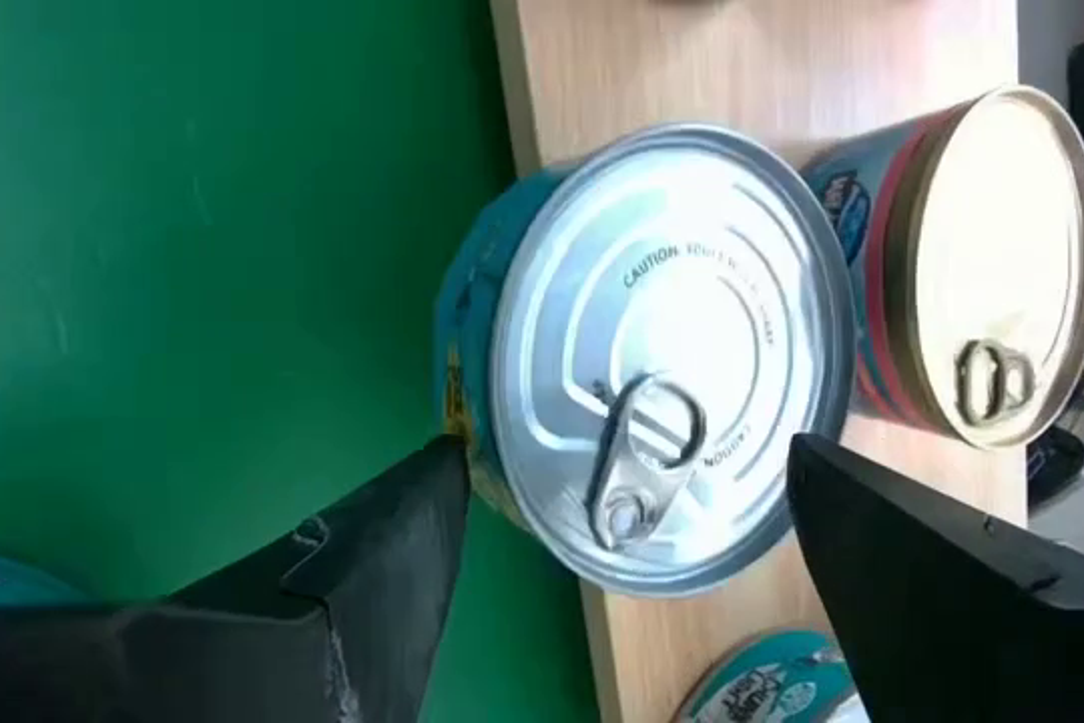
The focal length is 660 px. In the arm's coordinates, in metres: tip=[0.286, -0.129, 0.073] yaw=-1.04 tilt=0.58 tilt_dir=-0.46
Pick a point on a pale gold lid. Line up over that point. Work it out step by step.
Pale gold lid: pixel (996, 262)
Where the gripper would land: (627, 462)
Error right in the picture ≈ 0.099 m
Error up in the picture ≈ 0.039 m
Picture right, in the arm's axes = (cos(yaw), sin(yaw)) = (cos(-1.04), sin(-1.04)) = (0.506, -0.862)
Picture up, in the arm's axes = (-sin(yaw), cos(yaw)) = (0.862, 0.506)
Move = error right · picture right + error up · picture up = 0.099 · (0.506, -0.862) + 0.039 · (0.862, 0.506) = (0.084, -0.066) m
Goal = tip + move = (0.286, -0.129) + (0.084, -0.066) = (0.370, -0.195) m
Distance to move = √(0.084² + (-0.066)²) = 0.107 m
Already lined up (within 0.02 m)? 0.107 ≥ 0.02, so no
